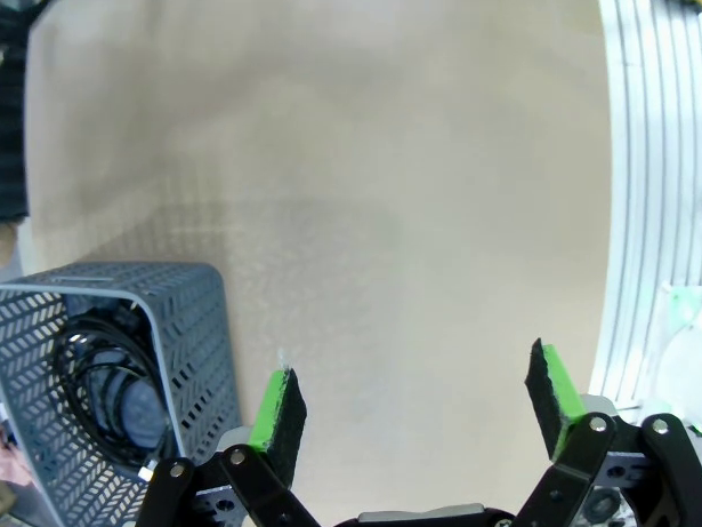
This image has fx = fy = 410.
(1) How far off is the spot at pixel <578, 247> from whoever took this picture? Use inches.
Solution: 12.6 inches.
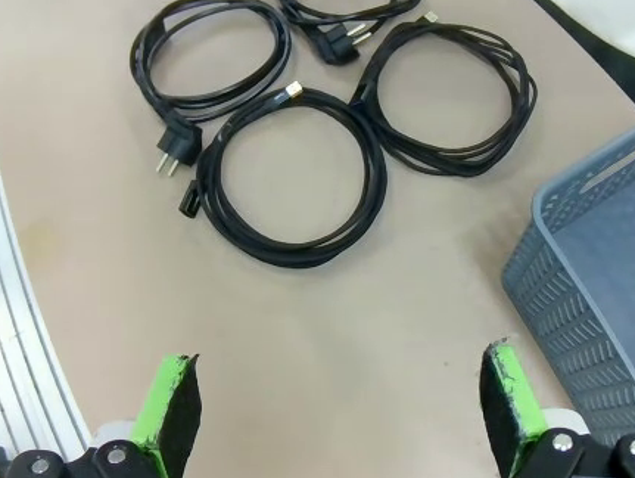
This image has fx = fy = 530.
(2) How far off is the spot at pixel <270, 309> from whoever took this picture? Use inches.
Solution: 16.6 inches.
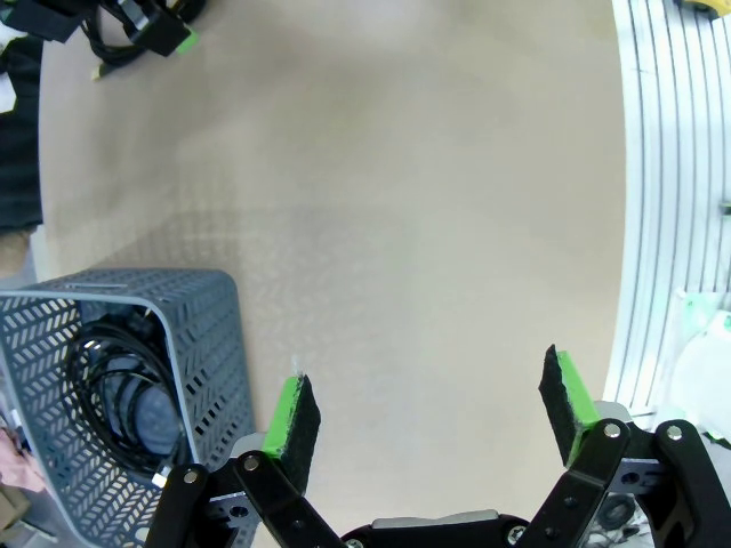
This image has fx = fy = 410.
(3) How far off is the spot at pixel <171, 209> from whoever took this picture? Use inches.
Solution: 13.7 inches.
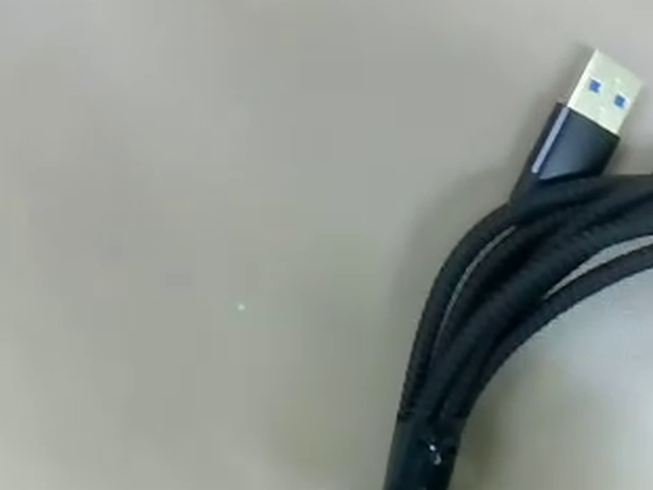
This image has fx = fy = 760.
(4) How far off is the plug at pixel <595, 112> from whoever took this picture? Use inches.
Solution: 5.4 inches.
